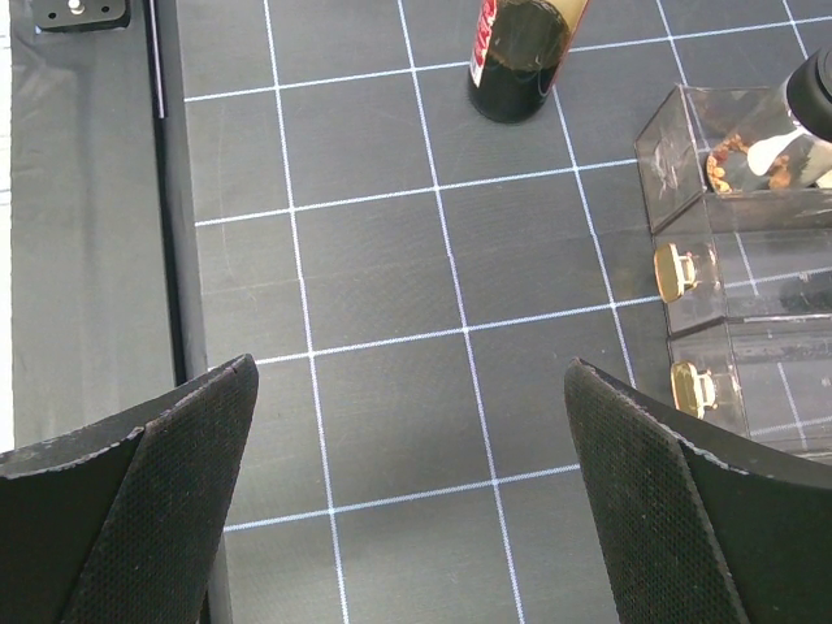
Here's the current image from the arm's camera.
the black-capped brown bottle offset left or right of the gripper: right 2.6 in
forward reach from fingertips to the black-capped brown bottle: 9.6 in
